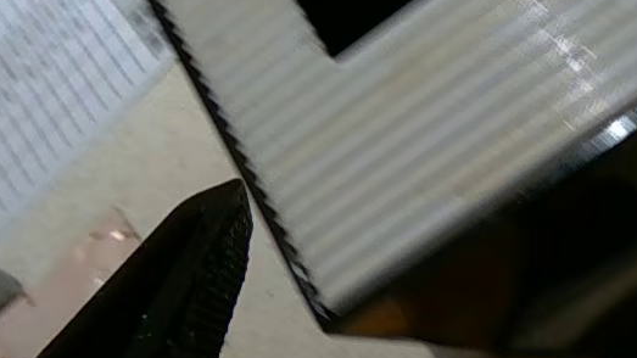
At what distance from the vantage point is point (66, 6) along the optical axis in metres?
0.44

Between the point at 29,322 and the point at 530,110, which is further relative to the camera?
the point at 29,322

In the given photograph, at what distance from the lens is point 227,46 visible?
0.20m

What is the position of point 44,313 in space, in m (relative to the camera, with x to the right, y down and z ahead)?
(-0.121, 0.062, 0.386)

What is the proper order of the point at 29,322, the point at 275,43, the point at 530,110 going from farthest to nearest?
1. the point at 29,322
2. the point at 275,43
3. the point at 530,110

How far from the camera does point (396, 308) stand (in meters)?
0.18

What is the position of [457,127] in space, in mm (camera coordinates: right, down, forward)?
(29, -11, 166)

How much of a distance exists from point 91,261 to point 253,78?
0.727 feet

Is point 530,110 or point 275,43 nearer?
point 530,110

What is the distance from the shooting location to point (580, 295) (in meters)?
0.29

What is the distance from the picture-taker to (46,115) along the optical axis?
1.390 feet

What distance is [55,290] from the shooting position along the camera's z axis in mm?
388

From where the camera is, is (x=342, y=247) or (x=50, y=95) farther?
(x=50, y=95)

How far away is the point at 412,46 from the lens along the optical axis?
17.6cm

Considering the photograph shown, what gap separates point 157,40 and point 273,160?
0.24 m

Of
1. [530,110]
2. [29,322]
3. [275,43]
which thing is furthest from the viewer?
[29,322]

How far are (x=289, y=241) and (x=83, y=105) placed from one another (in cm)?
26.5

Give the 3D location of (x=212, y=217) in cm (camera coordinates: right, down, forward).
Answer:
(-1.4, 0.6, 12.0)

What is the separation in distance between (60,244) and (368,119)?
26.3cm

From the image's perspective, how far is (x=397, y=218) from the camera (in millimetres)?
166

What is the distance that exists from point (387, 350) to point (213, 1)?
166 mm

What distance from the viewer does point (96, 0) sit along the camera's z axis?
42.9cm
